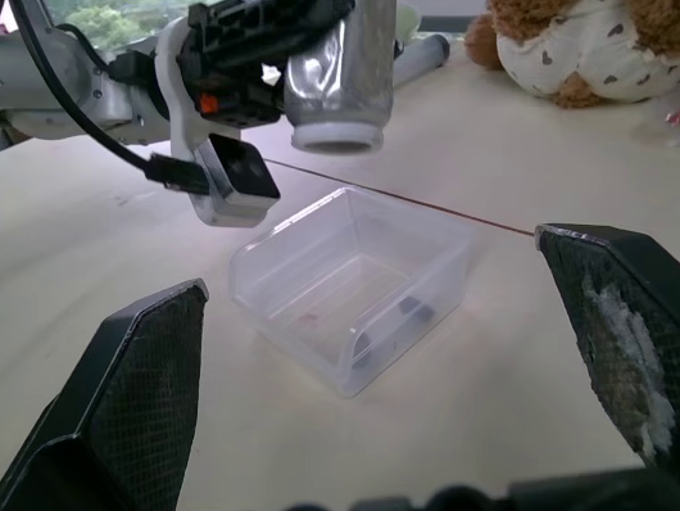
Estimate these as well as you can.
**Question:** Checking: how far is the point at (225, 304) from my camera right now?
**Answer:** 11.3 in.

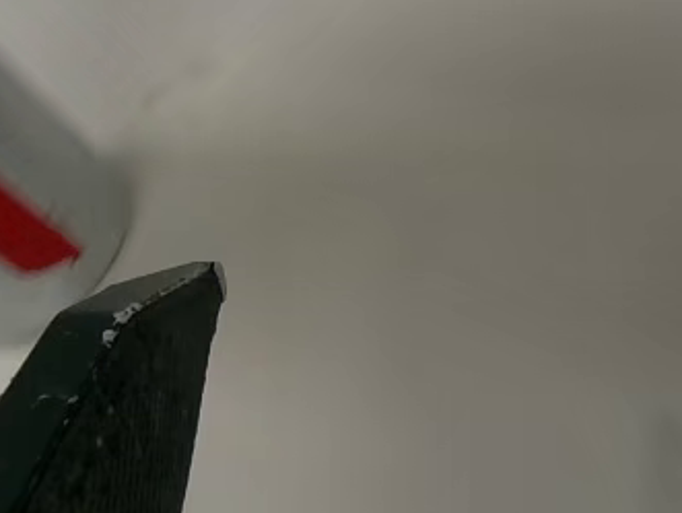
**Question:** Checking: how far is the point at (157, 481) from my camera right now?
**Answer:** 3.2 in.

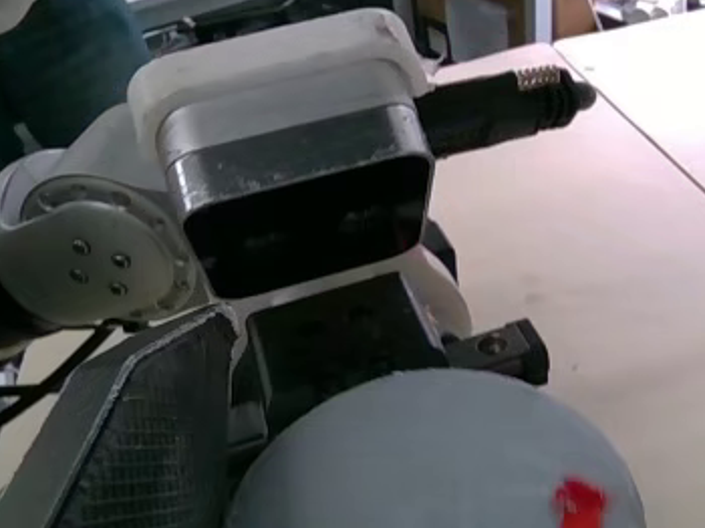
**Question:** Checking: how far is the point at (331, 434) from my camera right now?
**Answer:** 3.8 in.

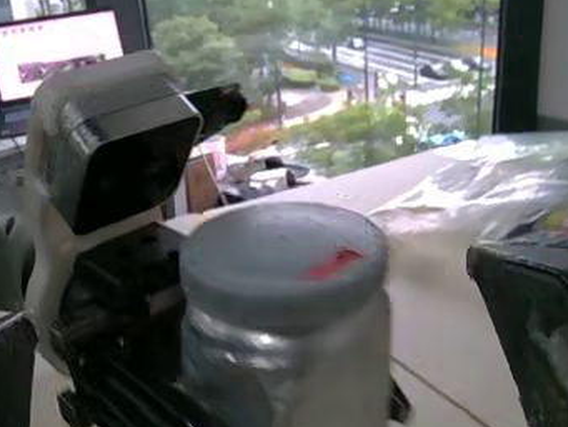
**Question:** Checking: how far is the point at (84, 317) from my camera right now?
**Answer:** 7.8 in.

